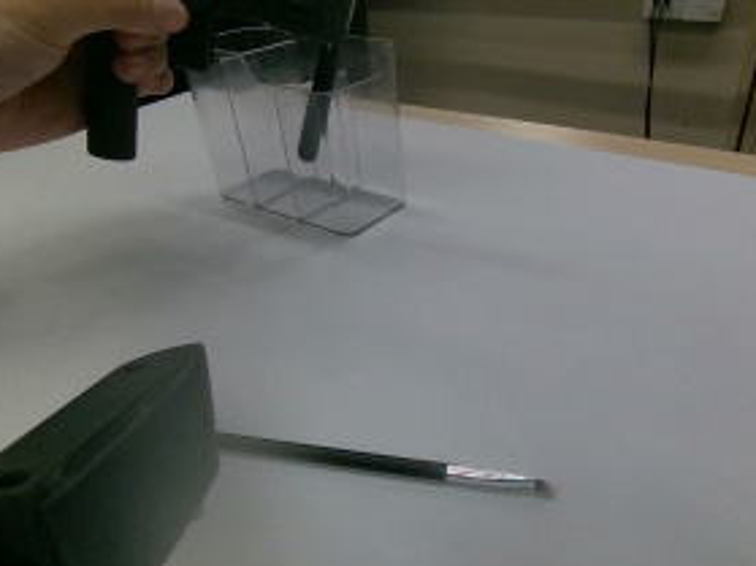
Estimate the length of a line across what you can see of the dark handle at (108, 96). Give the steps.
Actual size ≈ 2.4 cm
Endpoints: (85, 96), (136, 96)
Size in pixels = 136 - 85 = 51 px
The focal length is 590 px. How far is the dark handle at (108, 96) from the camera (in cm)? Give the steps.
Distance from the camera = focal length × actual size / size in pixels = 590 × 2.4 / 51 = 27.8 cm
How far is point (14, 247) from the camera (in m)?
0.366
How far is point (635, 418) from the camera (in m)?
0.224
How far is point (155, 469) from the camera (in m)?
0.069
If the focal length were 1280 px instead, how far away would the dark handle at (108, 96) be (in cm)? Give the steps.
Distance from the camera = focal length × actual size / size in pixels = 1280 × 2.4 / 51 = 60.2 cm
